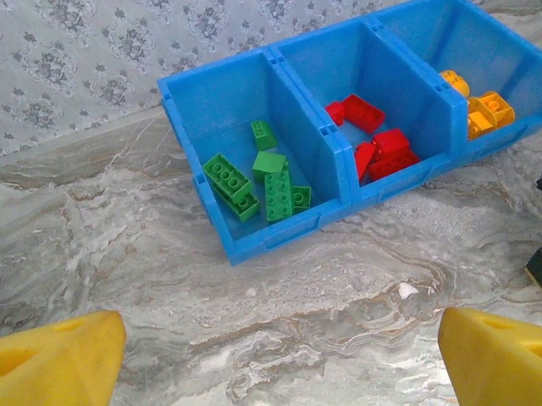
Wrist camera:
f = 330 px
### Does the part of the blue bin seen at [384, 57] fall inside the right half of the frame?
Yes

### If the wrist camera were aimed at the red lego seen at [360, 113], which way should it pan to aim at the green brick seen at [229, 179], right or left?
Left

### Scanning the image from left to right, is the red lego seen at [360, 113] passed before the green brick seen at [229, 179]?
No

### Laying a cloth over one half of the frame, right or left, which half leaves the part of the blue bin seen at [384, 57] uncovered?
Left

